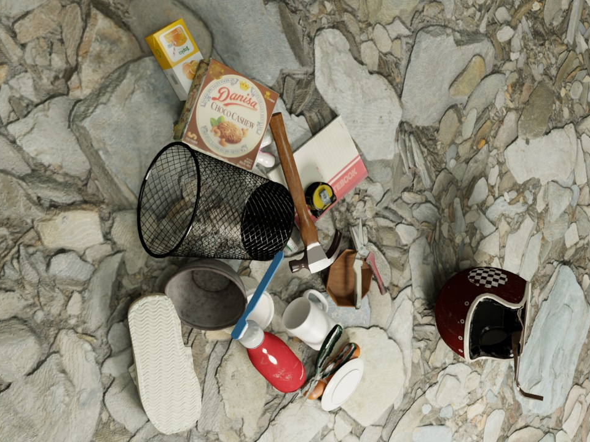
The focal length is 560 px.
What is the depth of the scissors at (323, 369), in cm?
112.0
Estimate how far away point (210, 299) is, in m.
0.951
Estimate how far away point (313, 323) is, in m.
1.112
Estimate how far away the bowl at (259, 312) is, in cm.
105.7
